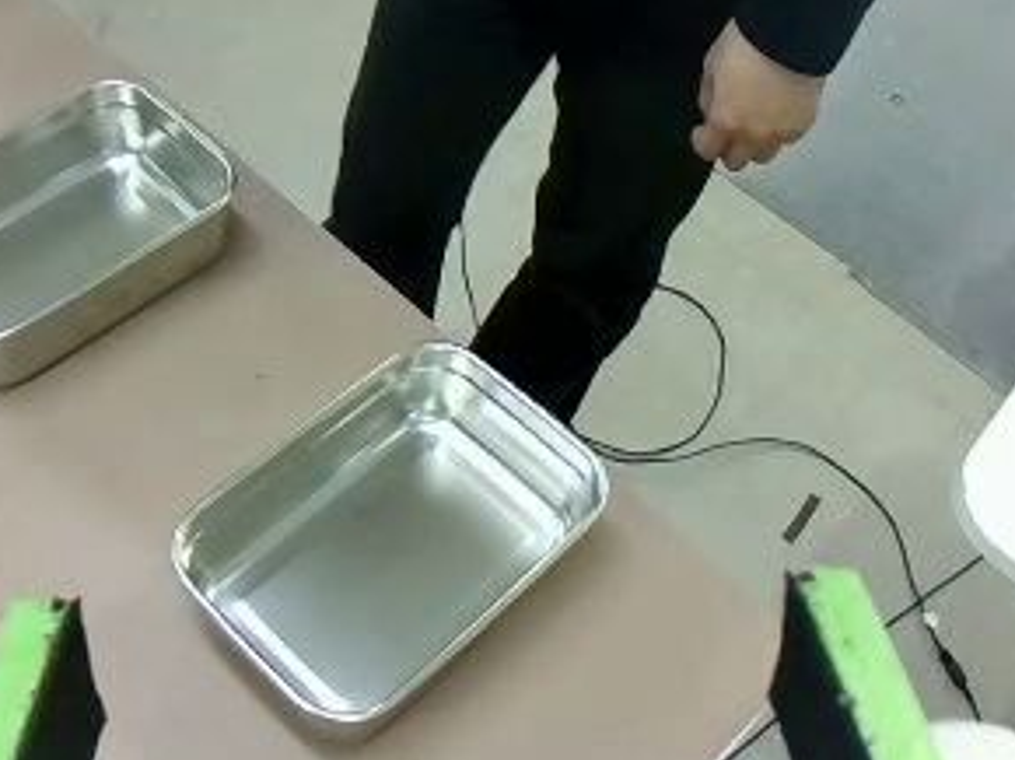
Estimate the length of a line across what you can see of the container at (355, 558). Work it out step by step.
Actual size ≈ 18.3 cm
Edge pixels: (247, 655), (531, 399)
Apparent size = √((531 − 247)² + (655 − 399)²) = 382 px
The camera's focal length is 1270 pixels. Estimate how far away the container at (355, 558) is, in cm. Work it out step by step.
Depth = focal length × actual size / apparent size = 1270 × 18.3 / 382 = 60.8 cm
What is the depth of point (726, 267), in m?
1.89
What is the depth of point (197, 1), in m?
2.30
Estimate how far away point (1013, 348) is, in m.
1.81
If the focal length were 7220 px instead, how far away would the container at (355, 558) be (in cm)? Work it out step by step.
Depth = focal length × actual size / apparent size = 7220 × 18.3 / 382 = 345.9 cm
